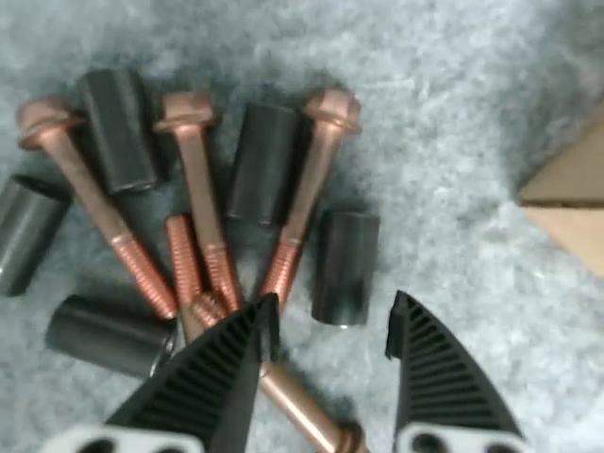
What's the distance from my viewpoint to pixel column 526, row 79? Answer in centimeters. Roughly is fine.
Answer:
13 cm
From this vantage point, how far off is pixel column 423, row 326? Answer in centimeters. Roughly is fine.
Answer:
11 cm
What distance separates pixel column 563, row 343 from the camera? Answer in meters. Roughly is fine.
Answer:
0.14 m
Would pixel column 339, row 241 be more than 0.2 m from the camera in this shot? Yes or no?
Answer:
no
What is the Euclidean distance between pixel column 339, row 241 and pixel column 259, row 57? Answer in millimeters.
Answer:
62 mm
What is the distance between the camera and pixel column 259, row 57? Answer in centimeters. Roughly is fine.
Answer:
13 cm
